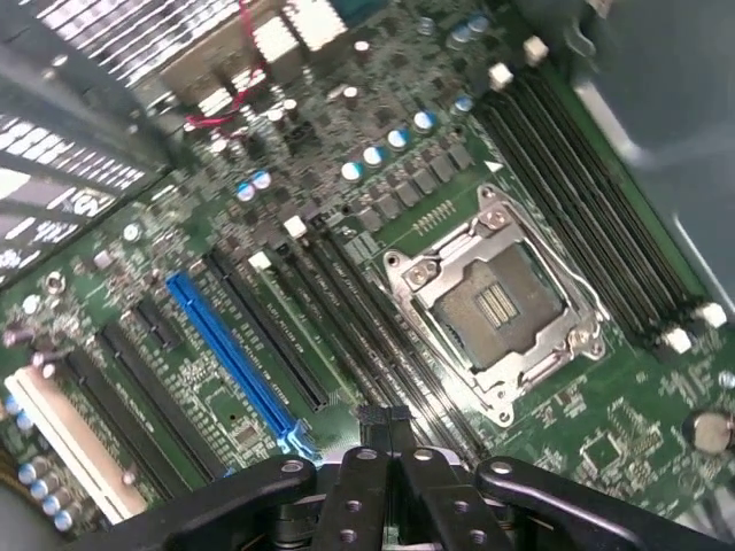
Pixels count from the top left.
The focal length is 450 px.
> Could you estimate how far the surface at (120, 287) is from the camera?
21.7 cm
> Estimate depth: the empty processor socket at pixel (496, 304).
22.0 cm
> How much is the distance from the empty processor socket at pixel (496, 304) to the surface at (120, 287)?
18.2 cm
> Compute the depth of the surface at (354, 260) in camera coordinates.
21.9 cm
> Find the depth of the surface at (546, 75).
21.7 cm
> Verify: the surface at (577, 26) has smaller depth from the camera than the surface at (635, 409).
Yes
